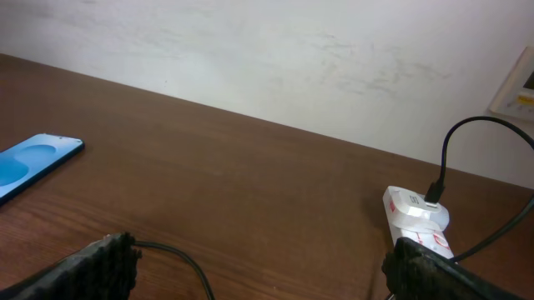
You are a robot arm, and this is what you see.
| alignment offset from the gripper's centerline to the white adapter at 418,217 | 19 centimetres to the right and 14 centimetres down |
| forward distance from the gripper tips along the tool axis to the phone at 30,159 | 24 centimetres |
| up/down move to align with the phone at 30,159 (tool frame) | 9 centimetres down |
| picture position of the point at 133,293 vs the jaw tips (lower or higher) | lower |
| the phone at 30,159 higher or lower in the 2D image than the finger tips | higher |
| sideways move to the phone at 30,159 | 31 centimetres to the left |
